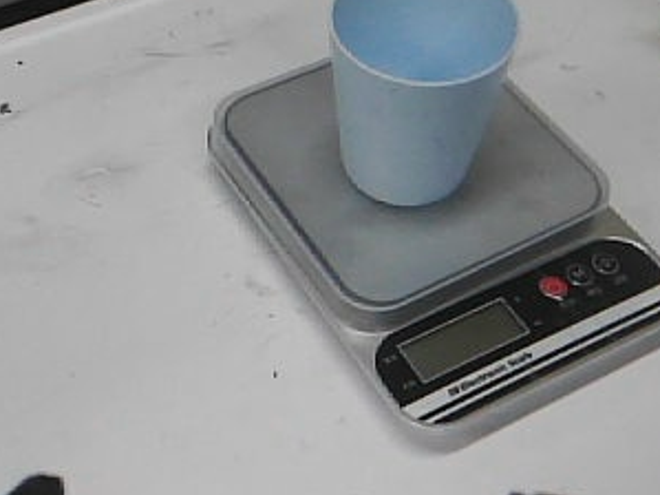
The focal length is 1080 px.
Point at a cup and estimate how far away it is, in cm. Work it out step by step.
Location: (424, 29)
Endpoints: (334, 82), (502, 82)
Size in the image = 502 − 334 = 168 px
True size ≈ 6.6 cm
Distance = focal length × true size / size in the image = 1080 × 6.6 / 168 = 42.4 cm
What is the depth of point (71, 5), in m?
0.619
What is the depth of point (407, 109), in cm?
41.5
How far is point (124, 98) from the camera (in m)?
0.570
